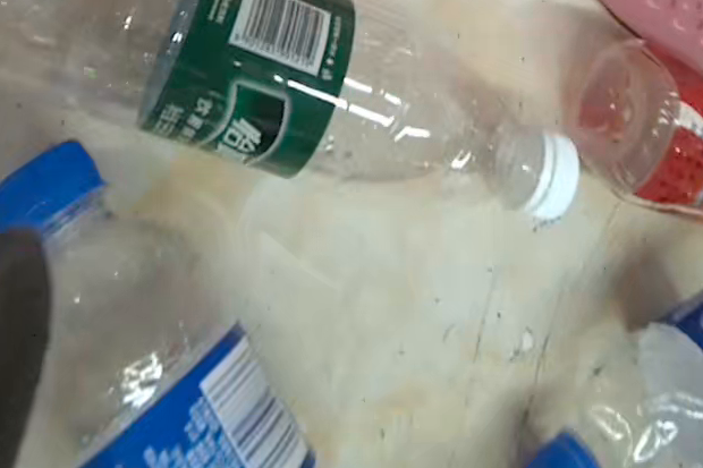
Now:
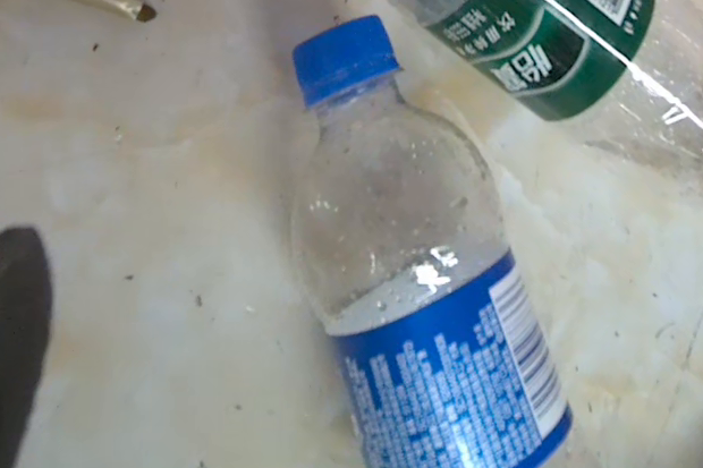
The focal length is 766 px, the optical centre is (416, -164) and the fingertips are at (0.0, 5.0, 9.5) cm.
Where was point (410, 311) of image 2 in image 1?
[116, 436]
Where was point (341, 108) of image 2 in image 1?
[46, 244]
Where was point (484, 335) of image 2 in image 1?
[197, 431]
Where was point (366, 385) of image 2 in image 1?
out of view
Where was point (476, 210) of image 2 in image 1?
[181, 308]
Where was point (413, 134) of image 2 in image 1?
[113, 252]
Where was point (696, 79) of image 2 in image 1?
[423, 90]
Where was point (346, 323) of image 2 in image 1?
[70, 464]
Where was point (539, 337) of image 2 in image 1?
[273, 401]
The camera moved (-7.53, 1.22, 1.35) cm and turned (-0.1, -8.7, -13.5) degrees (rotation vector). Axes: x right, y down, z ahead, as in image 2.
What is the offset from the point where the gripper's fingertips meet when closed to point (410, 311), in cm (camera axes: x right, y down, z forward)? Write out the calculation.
Match in image 1: (116, 436)
Lens distortion: small
With the camera's turn undone = (116, 436) rotated by (0.1, 8.7, 13.5) degrees = (122, 331)
Parallax in x = 122 - 410 = -288 px
Pixels from centre = 122 - 416 = -294 px
Depth = (focal length * move right - pixels from centre * move ahead) / parallax = (766 * (-7.53) - (-294) * 1.35) / (-288) = (-5767.98 - (-396.9)) / (-288) = -5371.08 / (-288) = 18.6 cm
Right of the camera: about -0.1 cm
Down from the camera: about 10.8 cm
From the fingertips = (right, down, depth) - fingertips = (-0.1, 10.8, 18.6) - (0.0, 5.0, 9.5) = (-0.1, 5.8, 9.1) cm
Would closing now pinch that exact spot? no
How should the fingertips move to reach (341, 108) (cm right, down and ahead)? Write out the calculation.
Match in image 1: (46, 244)
Lens distortion: small
With the camera's turn undone = (46, 244) rotated by (0.1, 8.7, 13.5) degrees = (103, 137)
Parallax in x = 103 - 341 = -238 px
Pixels from centre = 103 - 416 = -313 px
Depth = (focal length * move right - pixels from centre * move ahead) / parallax = (766 * (-7.53) - (-313) * 1.35) / (-238) = (-5767.98 - (-422.55)) / (-238) = -5345.43 / (-238) = 22.5 cm
Right of the camera: about -2.2 cm
Down from the camera: about 7.5 cm
From the fingertips = (right, down, depth) - fingertips = (-2.2, 7.5, 22.5) - (0.0, 5.0, 9.5) = (-2.2, 2.5, 13.0) cm
Would closing now pinch that exact spot? no
